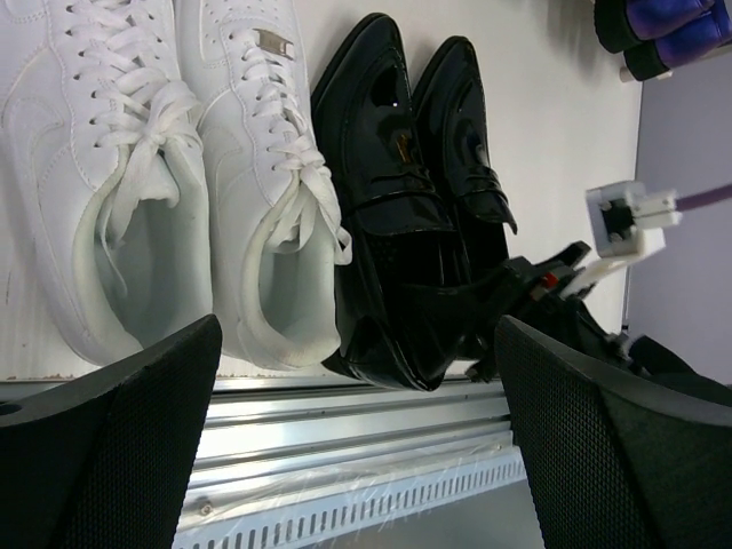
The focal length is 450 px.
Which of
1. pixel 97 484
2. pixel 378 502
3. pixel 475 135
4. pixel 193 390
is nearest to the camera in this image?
pixel 97 484

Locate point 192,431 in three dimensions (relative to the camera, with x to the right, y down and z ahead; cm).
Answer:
(-4.9, 4.3, 12.5)

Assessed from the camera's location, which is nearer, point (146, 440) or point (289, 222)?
point (146, 440)

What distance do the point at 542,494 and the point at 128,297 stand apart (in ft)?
0.77

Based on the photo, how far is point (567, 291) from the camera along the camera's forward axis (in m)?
0.27

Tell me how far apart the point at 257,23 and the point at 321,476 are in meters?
0.35

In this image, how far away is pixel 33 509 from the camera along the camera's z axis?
6.6 centimetres

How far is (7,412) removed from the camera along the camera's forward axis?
7.7cm

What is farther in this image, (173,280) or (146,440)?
(173,280)

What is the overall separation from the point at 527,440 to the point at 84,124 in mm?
213

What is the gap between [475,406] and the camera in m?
0.51

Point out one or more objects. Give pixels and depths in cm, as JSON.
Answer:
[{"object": "sneakers", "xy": [172, 172], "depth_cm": 21.0}]

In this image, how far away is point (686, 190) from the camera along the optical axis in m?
0.78

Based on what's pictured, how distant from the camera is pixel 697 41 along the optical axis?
522mm

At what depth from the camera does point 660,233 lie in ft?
0.84

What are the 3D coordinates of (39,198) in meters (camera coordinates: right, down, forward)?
(-0.150, -0.036, 0.203)

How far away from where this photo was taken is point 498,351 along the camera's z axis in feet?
0.49
